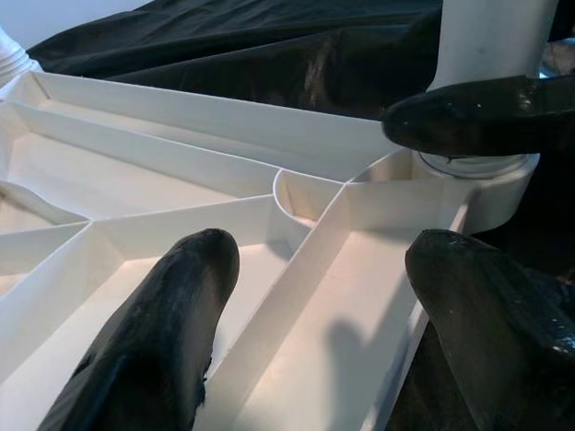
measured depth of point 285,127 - 216 mm.
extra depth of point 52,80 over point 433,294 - 226 mm.
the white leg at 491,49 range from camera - 128 mm.
